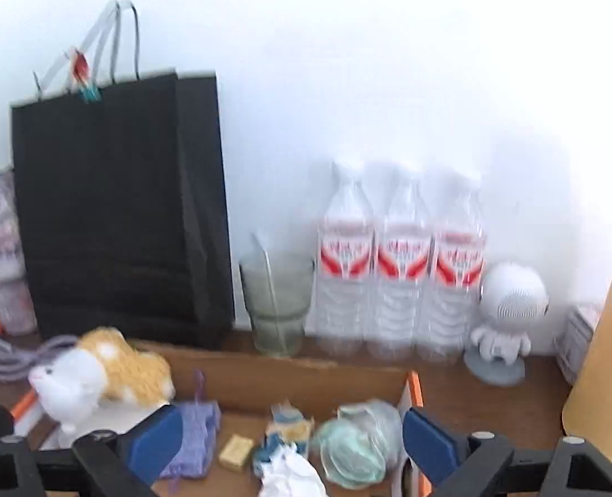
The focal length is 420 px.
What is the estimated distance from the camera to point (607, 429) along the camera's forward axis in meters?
0.281

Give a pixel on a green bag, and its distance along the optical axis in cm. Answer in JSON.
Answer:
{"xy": [357, 442], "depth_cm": 28.4}

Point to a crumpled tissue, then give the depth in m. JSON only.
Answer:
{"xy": [296, 487], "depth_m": 0.253}

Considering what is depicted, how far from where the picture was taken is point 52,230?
0.416m

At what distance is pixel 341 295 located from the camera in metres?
0.442

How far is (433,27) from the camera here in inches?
15.02

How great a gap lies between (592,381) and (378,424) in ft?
0.722

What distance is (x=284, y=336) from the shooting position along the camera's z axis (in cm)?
46.1

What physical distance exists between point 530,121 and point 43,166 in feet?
1.761

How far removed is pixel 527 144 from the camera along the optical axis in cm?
40.4

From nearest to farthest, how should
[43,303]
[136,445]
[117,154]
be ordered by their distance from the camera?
[136,445], [117,154], [43,303]

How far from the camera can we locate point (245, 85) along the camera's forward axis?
0.433 meters

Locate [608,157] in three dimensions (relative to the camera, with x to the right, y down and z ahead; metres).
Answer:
(0.353, -0.123, 0.387)

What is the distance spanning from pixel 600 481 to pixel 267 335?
419 millimetres

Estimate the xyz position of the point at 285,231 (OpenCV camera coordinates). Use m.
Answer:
(-0.023, -0.020, 0.485)

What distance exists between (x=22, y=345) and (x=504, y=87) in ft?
2.232

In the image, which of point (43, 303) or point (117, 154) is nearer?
point (117, 154)

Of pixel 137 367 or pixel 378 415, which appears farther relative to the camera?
pixel 137 367

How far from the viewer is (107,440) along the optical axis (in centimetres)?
8.1
